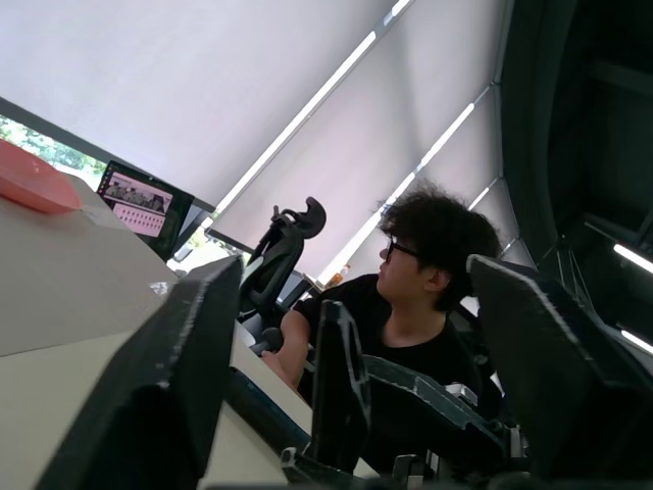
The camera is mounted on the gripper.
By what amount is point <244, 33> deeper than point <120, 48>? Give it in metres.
0.237 meters
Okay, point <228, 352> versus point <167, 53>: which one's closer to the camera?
point <228, 352>
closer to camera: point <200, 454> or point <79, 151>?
point <200, 454>
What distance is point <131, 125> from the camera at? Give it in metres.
1.063 meters
